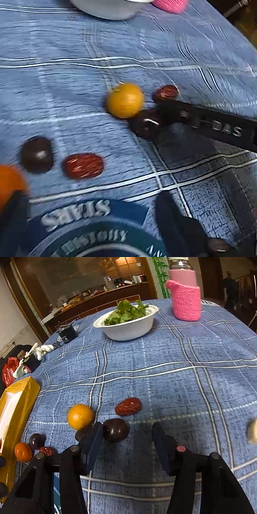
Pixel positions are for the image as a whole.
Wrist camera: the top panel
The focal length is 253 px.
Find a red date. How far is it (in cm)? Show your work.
Location: (83, 165)
Edge pixels: (61, 168), (104, 164)
Span in the image = √((104 - 61)² + (168 - 164)²) = 43 px
Physical span ≈ 3.1 cm
Distance = focal length × physical span / span in the image = 253 × 3.1 / 43 = 18.2 cm
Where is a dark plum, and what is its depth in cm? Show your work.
Location: (36, 154)
Edge pixels: (35, 136), (37, 174)
Span in the image = √((37 - 35)² + (174 - 136)²) = 38 px
Physical span ≈ 2.7 cm
Distance = focal length × physical span / span in the image = 253 × 2.7 / 38 = 18.0 cm
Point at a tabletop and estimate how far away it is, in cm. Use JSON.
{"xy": [52, 49], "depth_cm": 27.1}
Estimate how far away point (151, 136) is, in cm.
22.0
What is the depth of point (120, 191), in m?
0.189
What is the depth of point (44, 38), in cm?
28.1
